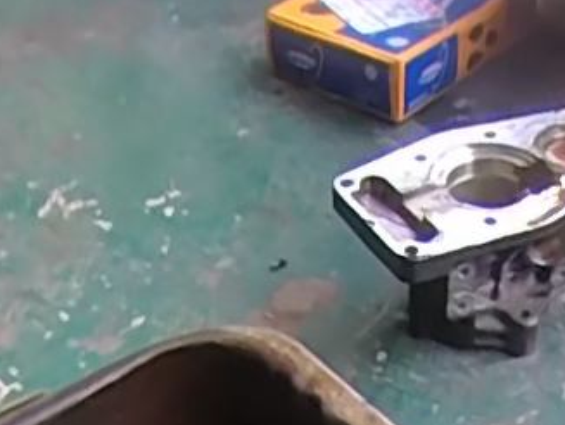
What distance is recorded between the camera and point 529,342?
65.5 centimetres

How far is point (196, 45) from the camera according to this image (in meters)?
1.006

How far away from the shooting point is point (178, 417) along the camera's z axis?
0.568 m

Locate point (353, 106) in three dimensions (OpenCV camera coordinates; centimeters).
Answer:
(6.3, -9.4, 88.7)

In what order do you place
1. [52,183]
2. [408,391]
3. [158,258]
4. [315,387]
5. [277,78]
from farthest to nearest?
1. [277,78]
2. [52,183]
3. [158,258]
4. [408,391]
5. [315,387]

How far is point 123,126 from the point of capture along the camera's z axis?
885mm

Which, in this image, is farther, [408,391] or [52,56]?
[52,56]

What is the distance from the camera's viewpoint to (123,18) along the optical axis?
1.035m

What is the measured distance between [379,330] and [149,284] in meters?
0.175

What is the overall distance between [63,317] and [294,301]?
16.5 centimetres

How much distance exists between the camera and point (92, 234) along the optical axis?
0.789 meters

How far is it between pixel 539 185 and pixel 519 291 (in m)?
0.071

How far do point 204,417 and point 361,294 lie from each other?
192 mm

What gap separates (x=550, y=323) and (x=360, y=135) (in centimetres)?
27.6

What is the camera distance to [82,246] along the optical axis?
77.9cm

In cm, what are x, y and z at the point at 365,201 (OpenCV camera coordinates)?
(5.3, -0.7, 63.9)

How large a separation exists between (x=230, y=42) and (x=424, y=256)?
484mm

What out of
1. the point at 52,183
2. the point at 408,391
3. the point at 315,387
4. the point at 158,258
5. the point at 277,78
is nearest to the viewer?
the point at 315,387

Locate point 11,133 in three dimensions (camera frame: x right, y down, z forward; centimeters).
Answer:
(-23.7, -6.8, 89.8)

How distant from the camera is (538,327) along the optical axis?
66.0cm

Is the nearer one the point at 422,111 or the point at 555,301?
the point at 555,301

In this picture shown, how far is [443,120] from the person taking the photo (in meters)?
0.896

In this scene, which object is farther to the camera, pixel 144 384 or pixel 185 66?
pixel 185 66
